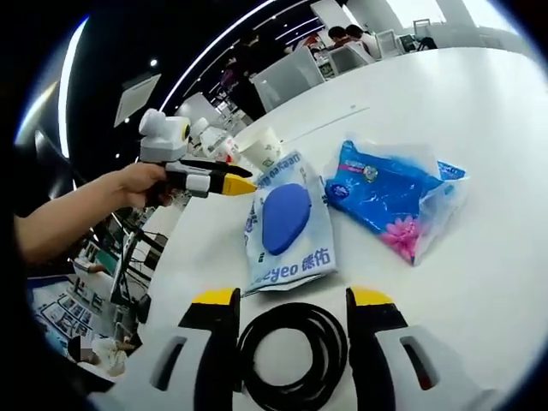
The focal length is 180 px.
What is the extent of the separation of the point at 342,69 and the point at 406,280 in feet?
6.92

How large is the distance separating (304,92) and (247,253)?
3.268 feet

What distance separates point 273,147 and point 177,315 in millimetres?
370

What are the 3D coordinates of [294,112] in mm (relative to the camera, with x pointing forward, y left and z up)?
(620, -17, 367)

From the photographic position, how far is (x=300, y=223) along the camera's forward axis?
0.691ft

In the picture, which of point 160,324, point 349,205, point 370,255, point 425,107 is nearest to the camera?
point 370,255

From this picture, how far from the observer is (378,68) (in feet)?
1.68

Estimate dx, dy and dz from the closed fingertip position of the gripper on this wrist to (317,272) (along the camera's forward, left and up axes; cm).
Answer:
(3.1, -1.4, -0.3)

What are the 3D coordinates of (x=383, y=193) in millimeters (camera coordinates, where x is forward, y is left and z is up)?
(159, -91, 15)

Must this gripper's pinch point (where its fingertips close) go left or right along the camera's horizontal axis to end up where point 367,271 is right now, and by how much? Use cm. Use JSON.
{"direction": "right", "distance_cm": 5.7}

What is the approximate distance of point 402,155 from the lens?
0.20 m

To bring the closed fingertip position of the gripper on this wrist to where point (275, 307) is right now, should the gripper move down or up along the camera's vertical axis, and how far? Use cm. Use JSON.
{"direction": "down", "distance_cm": 4.5}

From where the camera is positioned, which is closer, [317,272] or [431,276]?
[431,276]

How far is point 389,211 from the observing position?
0.492 feet

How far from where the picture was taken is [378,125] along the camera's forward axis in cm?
26.4

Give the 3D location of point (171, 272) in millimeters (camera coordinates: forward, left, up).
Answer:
(383, 312, -169)

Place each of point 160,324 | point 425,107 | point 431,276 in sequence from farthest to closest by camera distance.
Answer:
point 160,324 → point 425,107 → point 431,276

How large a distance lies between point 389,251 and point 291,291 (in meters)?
0.10

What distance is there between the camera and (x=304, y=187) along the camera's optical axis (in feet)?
0.82

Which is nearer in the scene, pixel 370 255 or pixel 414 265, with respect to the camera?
pixel 414 265

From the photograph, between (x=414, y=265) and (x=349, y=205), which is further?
(x=349, y=205)

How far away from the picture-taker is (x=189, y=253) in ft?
1.24

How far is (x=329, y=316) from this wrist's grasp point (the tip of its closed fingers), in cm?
4.3

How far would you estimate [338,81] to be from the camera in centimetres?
62.7

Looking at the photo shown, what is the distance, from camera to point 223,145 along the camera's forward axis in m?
0.31

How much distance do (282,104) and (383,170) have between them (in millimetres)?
936

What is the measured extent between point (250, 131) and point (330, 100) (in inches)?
19.78
